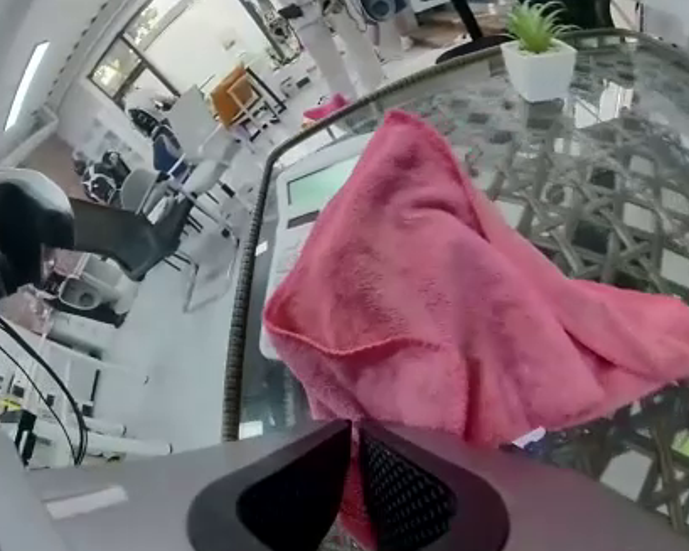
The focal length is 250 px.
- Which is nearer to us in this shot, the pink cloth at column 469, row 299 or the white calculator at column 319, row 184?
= pink cloth
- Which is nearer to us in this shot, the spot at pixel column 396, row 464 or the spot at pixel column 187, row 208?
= spot at pixel column 396, row 464
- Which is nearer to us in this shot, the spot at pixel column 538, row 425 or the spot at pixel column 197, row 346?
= spot at pixel column 538, row 425
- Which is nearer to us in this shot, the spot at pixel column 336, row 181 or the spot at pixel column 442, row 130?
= spot at pixel column 336, row 181
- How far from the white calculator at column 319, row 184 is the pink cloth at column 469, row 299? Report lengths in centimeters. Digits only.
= 13.5
